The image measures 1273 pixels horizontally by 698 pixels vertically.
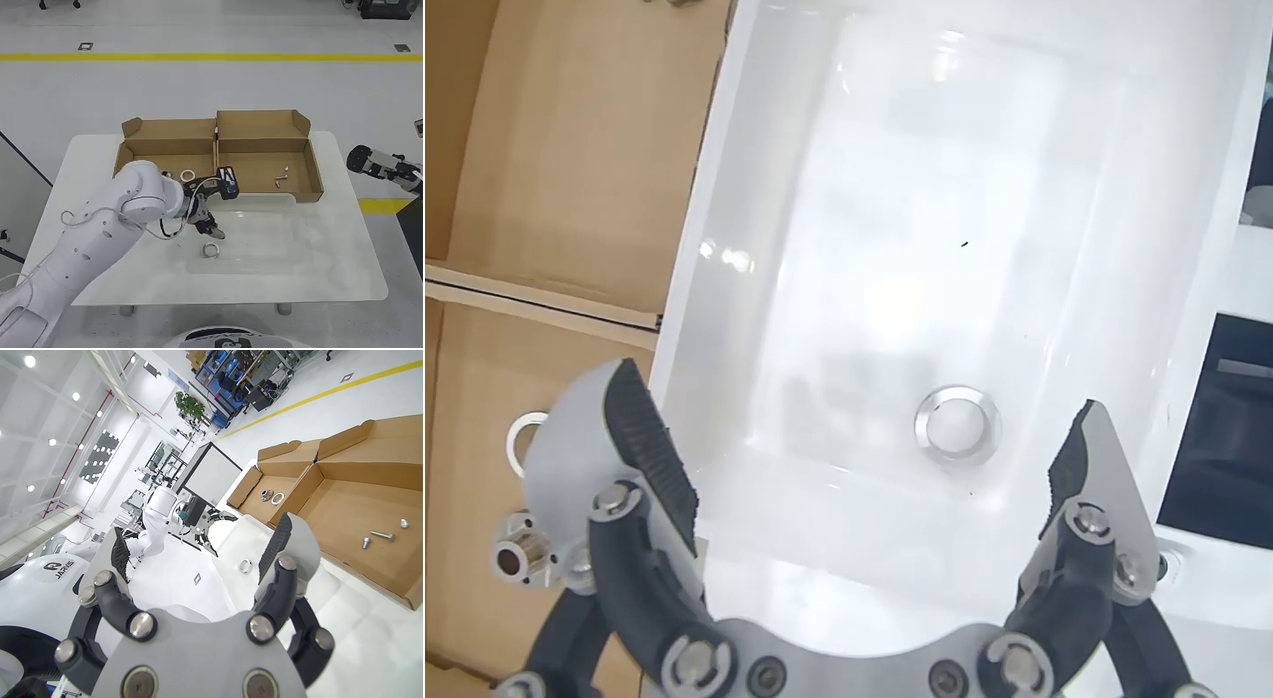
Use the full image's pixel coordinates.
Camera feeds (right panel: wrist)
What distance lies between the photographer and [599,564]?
71mm

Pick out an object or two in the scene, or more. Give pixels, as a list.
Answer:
- ring [958, 424]

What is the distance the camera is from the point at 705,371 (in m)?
0.207

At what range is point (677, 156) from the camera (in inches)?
10.77

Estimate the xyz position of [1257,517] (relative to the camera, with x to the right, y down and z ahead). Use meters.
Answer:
(0.579, 0.237, 0.548)

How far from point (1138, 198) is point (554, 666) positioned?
318 mm

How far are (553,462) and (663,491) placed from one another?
0.075ft

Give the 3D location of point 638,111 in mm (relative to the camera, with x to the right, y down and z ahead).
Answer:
(-133, -151, 277)

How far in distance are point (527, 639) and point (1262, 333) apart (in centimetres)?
89.2

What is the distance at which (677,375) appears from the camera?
0.180 m

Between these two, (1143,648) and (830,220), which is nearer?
(1143,648)

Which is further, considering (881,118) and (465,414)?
(465,414)

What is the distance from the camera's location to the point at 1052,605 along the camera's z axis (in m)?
0.068

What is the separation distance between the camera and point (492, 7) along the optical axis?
28.2cm

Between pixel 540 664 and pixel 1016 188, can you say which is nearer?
pixel 540 664

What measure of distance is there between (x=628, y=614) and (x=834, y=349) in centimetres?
20.4

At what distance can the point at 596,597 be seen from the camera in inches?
2.71

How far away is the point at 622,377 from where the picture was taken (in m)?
0.104
